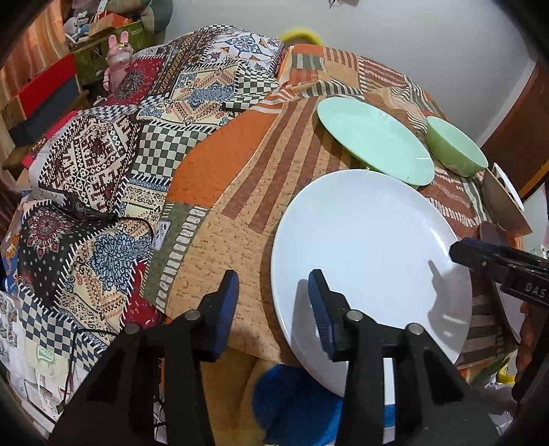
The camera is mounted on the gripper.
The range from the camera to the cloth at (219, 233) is 0.150 m.
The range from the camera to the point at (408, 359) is 0.051 m.
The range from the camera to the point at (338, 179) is 0.166 m.
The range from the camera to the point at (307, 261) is 0.132 m.
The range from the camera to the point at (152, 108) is 0.314 m.
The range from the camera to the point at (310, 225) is 0.144 m.
